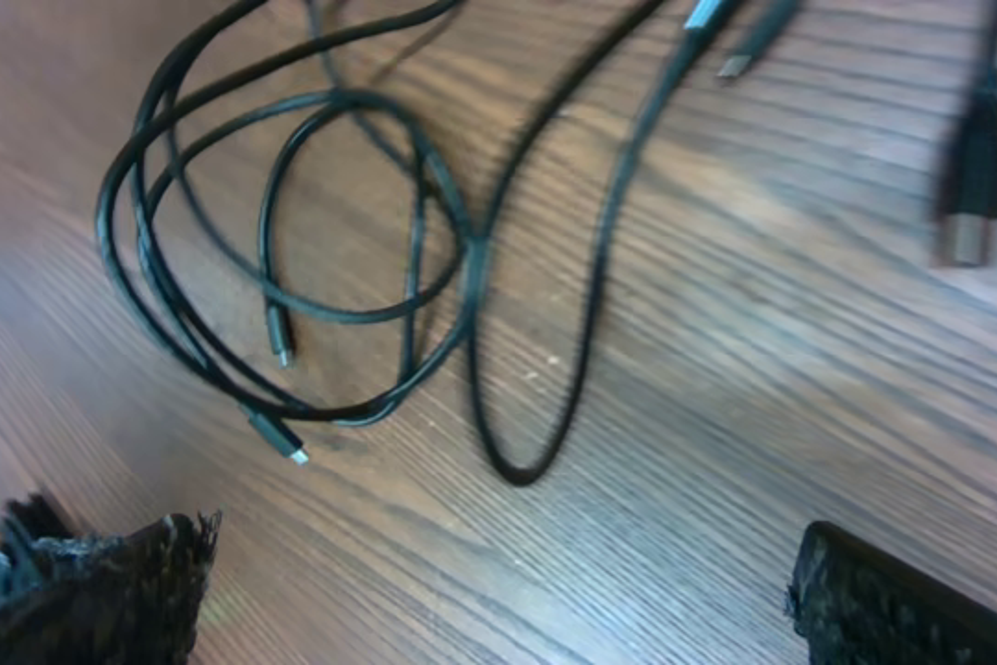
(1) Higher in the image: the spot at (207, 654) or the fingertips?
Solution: The fingertips
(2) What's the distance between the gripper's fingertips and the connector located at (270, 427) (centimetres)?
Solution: 19 cm
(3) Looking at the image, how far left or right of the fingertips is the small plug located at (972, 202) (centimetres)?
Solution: Right: 12 cm
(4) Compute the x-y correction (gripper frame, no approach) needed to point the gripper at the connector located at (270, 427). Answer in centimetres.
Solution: Left: 10 cm and down: 7 cm
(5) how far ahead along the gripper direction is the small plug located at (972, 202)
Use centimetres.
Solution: 8 cm
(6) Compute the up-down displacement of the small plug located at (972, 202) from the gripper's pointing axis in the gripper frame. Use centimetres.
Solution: Up: 4 cm
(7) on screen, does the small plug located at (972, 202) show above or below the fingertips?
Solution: Above
